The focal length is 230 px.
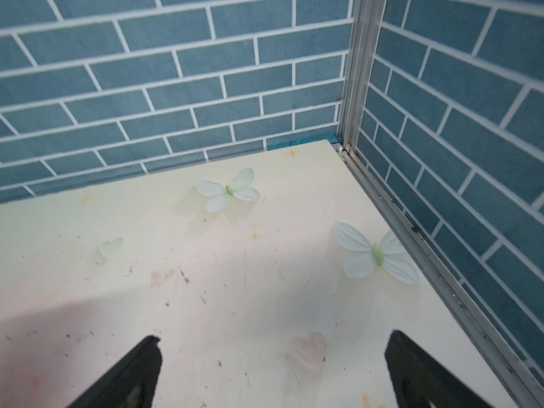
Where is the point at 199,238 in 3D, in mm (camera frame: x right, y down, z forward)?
(-104, 48, 326)

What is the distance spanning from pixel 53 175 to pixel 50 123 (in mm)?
107

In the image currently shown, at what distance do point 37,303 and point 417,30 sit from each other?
1.876 ft

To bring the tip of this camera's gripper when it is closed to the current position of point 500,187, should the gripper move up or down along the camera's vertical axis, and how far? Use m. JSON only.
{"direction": "up", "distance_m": 0.070}

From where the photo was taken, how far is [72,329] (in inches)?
9.80

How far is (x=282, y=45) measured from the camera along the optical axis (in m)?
0.382

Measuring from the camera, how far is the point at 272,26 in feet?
1.189

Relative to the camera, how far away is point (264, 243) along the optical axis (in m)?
0.314

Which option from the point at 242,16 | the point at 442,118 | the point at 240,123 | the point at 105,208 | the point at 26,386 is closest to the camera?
the point at 26,386

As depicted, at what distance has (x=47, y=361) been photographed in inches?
9.00

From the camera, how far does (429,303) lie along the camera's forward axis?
0.812ft

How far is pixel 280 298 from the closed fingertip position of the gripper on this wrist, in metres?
0.176

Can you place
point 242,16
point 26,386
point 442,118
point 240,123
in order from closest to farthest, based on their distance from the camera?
point 26,386 < point 442,118 < point 242,16 < point 240,123

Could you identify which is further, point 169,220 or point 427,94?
point 169,220

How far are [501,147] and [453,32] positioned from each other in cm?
12.8

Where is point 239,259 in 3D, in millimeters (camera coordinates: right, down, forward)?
(-43, 70, 298)

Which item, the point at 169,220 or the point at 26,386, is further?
the point at 169,220

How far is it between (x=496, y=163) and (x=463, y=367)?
189mm

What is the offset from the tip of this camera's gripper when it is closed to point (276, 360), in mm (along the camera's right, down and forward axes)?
(6, 90, 127)

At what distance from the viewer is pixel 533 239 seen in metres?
0.215

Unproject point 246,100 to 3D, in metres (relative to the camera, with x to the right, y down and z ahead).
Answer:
(-0.046, -0.176, 0.425)

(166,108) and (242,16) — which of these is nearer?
(242,16)

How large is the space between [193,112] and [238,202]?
18.3cm

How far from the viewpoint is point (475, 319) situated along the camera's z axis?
0.911 ft

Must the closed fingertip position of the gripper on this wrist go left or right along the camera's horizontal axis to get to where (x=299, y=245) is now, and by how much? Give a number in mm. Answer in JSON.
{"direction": "right", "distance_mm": 39}

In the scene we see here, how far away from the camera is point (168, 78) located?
37.5cm

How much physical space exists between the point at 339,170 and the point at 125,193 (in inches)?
14.88
